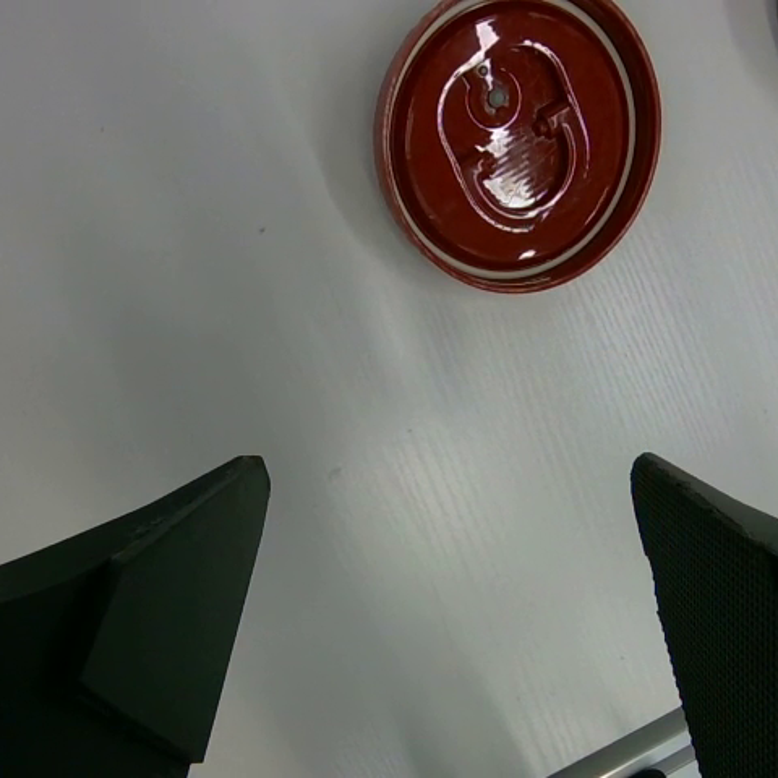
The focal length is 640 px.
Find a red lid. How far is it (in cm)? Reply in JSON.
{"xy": [519, 112], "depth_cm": 24.9}
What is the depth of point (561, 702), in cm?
31.5
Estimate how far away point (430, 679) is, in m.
0.301
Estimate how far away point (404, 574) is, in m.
0.291
